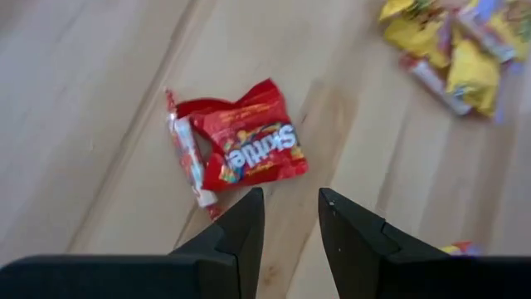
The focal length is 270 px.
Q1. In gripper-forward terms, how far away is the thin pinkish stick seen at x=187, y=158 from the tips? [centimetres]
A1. 5.8 cm ahead.

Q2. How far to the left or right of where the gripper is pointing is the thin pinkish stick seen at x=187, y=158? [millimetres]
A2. 60 mm left to line up with the thin pinkish stick seen at x=187, y=158.

